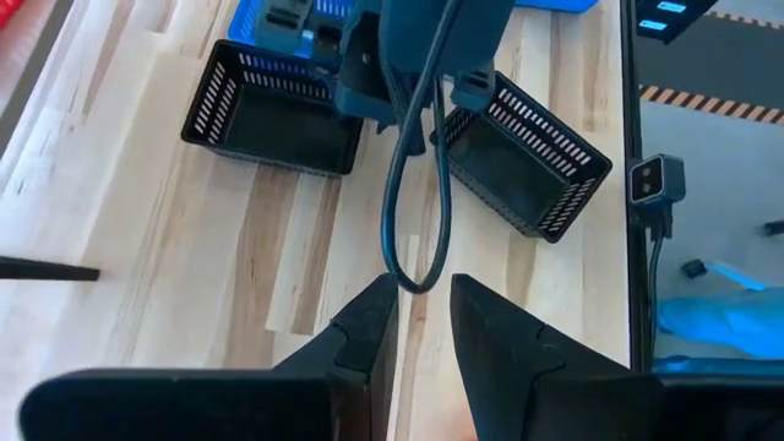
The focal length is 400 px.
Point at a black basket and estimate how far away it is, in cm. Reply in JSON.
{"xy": [265, 118], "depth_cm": 42.5}
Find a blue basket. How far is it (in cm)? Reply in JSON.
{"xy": [240, 25], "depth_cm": 39.5}
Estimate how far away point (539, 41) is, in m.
0.50
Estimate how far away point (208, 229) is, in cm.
38.9
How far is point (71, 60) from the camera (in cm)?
41.8
